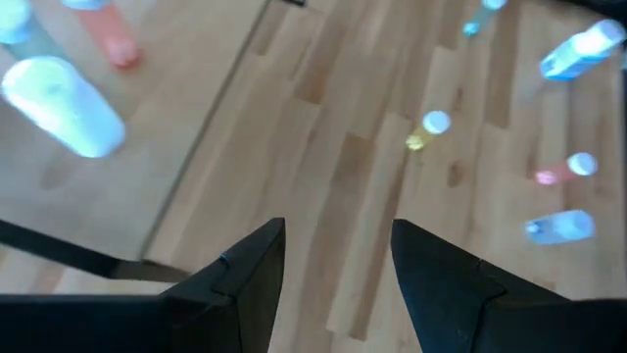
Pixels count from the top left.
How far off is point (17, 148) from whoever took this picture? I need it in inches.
7.8 inches
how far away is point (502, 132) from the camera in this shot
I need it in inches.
17.5 inches
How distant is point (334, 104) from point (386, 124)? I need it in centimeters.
7.3 centimeters
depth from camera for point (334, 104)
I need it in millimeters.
417 millimeters
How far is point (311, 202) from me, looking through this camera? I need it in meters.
0.371 meters
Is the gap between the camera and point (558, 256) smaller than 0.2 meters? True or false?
false
